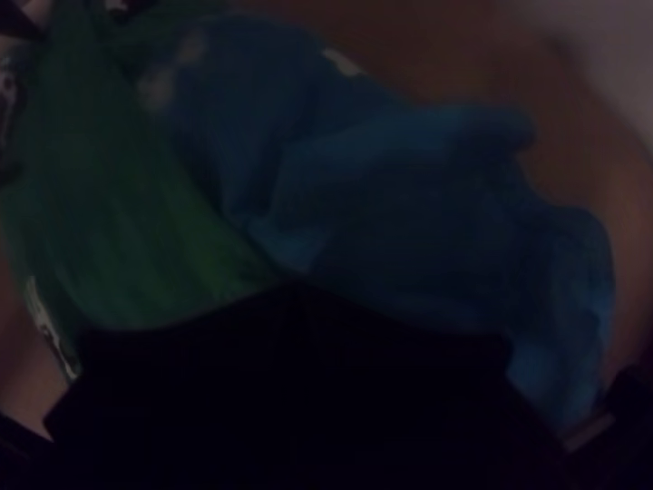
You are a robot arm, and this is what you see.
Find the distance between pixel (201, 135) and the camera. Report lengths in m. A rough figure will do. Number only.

0.14

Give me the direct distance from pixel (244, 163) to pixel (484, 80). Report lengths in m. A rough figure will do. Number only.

0.19

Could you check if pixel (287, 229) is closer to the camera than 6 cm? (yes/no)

No.

